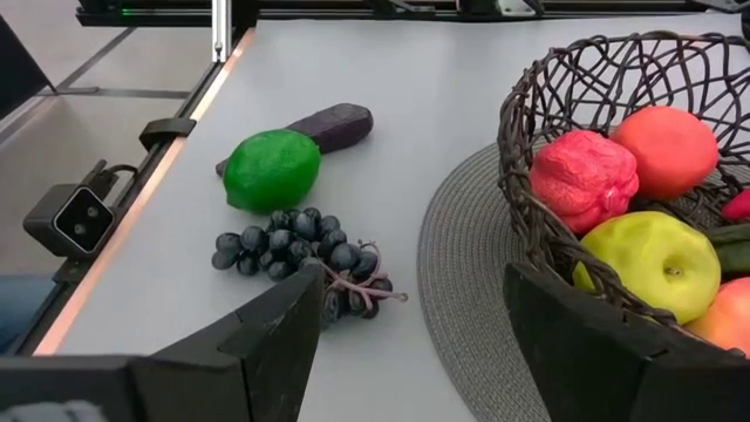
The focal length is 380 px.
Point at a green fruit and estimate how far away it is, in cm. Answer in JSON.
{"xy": [274, 160], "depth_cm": 30.3}
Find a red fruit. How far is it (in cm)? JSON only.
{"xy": [668, 138], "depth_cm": 28.8}
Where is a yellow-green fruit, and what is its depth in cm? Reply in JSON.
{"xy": [660, 253], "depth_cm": 21.1}
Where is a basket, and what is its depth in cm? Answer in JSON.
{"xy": [598, 80], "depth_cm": 32.5}
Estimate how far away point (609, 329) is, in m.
0.07
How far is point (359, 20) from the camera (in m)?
0.57
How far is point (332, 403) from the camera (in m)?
0.24
